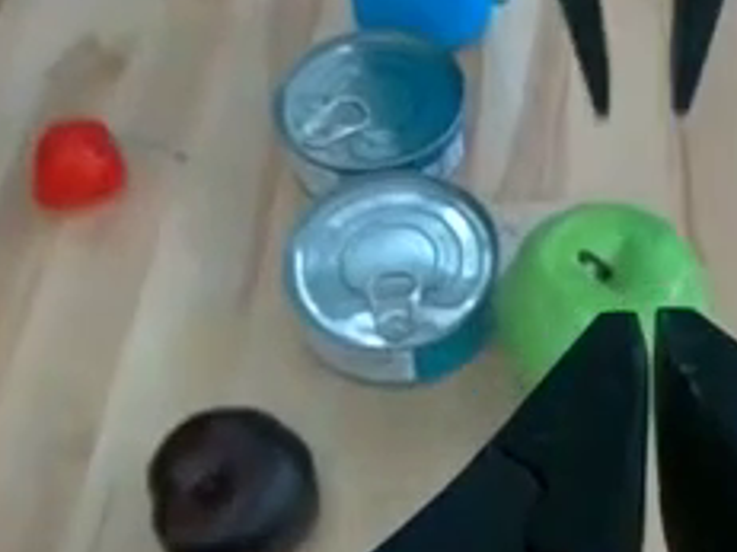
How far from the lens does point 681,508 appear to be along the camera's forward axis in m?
0.09

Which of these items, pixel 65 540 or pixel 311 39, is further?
pixel 311 39

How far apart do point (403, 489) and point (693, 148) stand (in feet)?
0.69

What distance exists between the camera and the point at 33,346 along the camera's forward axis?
0.45 m

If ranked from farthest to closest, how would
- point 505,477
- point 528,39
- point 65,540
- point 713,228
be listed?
1. point 528,39
2. point 713,228
3. point 65,540
4. point 505,477

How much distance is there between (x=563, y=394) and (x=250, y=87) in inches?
18.03

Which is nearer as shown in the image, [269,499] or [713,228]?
[269,499]

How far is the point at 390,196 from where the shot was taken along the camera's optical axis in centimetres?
43.0

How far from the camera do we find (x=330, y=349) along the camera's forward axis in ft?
1.35

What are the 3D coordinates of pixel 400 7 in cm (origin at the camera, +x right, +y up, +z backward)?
(1.7, 13.0, -49.9)

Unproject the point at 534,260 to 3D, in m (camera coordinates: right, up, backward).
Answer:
(0.060, 0.006, -0.370)

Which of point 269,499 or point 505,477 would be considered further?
point 269,499

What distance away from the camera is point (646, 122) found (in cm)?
48.3

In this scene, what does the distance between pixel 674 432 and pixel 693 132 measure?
1.358 ft

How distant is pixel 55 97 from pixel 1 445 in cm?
18.3

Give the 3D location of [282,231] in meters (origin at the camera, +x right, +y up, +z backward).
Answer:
(-0.035, 0.020, -0.472)

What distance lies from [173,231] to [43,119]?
10.0 cm

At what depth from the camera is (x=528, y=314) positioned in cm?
37.0

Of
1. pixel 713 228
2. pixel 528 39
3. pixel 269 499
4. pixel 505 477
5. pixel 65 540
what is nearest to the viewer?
pixel 505 477

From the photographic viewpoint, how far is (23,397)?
441mm

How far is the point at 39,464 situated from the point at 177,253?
101mm

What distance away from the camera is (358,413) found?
1.370ft

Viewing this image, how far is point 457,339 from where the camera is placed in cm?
40.9
